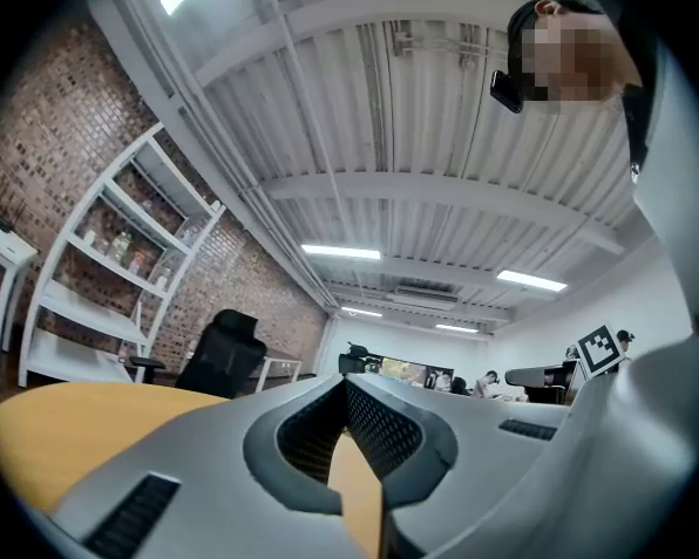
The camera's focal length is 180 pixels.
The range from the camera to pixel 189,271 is 1.67 m.
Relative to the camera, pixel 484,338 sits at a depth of 4.47 m.
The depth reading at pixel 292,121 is 1.41 m.
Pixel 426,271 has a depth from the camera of 3.00 m.
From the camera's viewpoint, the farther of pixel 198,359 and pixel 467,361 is pixel 467,361.
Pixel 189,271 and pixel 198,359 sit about 1.37 m from each other.
